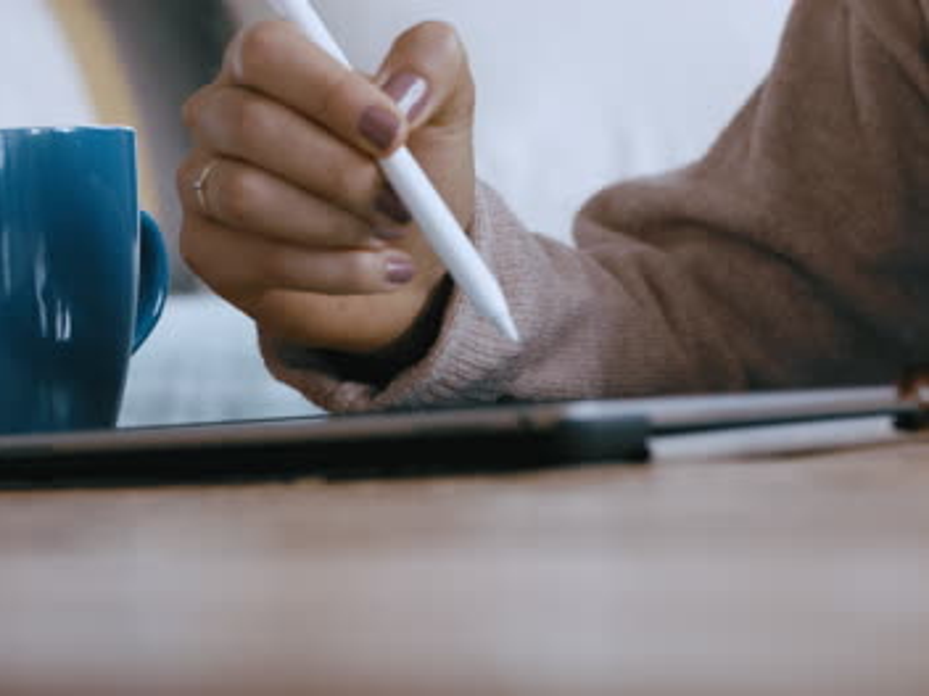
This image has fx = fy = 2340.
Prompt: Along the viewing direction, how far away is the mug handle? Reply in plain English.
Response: The camera is separated from the mug handle by 32.0 inches.

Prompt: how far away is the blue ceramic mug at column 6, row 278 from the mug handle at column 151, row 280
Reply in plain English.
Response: As the crow flies, the mug handle at column 151, row 280 to the blue ceramic mug at column 6, row 278 is 4.2 inches.

